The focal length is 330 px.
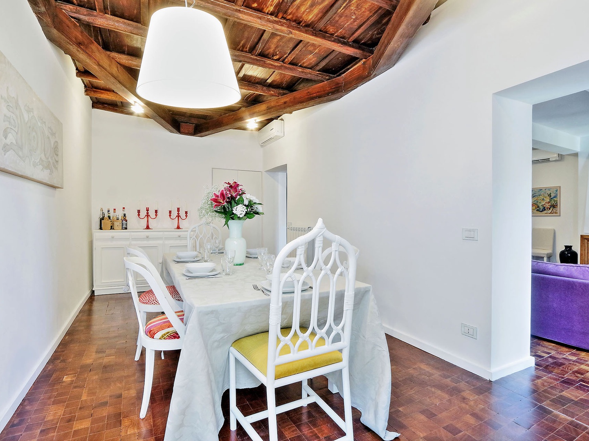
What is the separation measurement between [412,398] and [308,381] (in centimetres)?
67

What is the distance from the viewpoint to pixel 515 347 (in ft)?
8.05

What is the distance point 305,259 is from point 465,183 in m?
2.47

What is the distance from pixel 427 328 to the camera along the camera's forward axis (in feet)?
9.17

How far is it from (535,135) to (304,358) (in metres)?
4.66

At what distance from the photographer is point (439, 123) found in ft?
8.70

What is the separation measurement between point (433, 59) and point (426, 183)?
1021mm

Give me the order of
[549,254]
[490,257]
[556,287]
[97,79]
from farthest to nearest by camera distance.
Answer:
1. [549,254]
2. [97,79]
3. [556,287]
4. [490,257]

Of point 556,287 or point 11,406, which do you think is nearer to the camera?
point 11,406

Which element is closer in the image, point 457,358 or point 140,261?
point 140,261

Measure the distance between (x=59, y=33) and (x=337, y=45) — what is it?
7.49 ft

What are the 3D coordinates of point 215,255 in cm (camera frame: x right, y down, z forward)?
(-81, 36, 330)

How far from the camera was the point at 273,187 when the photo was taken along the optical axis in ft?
20.7

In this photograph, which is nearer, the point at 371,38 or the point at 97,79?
the point at 371,38

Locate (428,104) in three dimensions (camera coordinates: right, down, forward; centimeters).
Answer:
(112, -97, 273)

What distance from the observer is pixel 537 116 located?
4.17 metres

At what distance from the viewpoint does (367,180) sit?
343 centimetres

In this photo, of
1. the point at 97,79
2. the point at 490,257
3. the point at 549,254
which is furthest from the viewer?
the point at 549,254

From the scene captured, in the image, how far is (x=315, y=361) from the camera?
5.08 ft

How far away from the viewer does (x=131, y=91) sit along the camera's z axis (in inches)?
148

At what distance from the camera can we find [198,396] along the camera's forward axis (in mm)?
1489

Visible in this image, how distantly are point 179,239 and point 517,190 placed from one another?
428 cm

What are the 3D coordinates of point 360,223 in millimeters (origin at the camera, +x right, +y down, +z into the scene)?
(716, 38, 3550)
